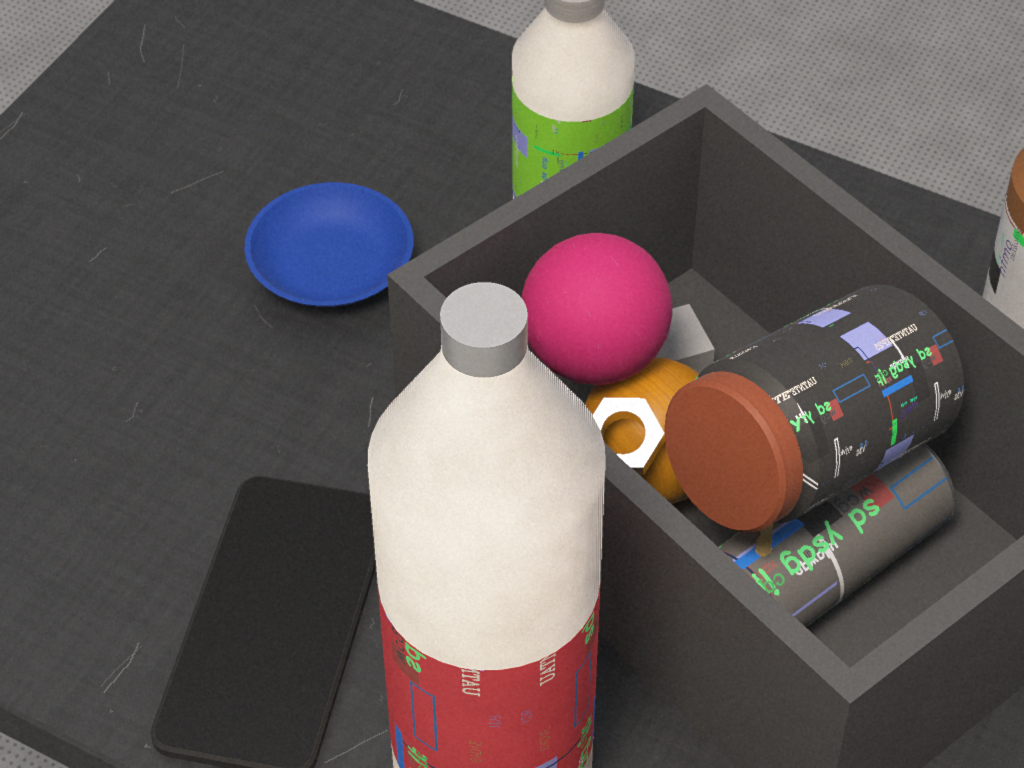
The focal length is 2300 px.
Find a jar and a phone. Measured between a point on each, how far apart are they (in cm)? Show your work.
Jar: pixel (813, 408), depth ≈ 98.0 cm
Phone: pixel (270, 628), depth ≈ 107.0 cm
Gap across the image ≈ 26.2 cm
Depth gap = 107.0 - 98.0 = 9.0 cm
Distance = sqrt(gap across the image^2 + depth gap^2) = sqrt(26.2^2 + 9.0^2) = 27.7 cm
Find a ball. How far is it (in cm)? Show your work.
Pixel: (597, 308)
Opposite edges: (588, 234), (608, 383)
Apparent span = sqrt((608 - 588)^2 + (383 - 234)^2) = 150 px
Real span ≈ 6.9 cm
Distance from the camera = focal length * real span / apparent span = 2300 * 6.9 / 150 = 105.8 cm
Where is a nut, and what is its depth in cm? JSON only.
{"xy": [640, 415], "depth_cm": 105.3}
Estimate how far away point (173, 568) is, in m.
1.10
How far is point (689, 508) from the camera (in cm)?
112.0
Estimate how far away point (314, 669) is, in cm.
105.5
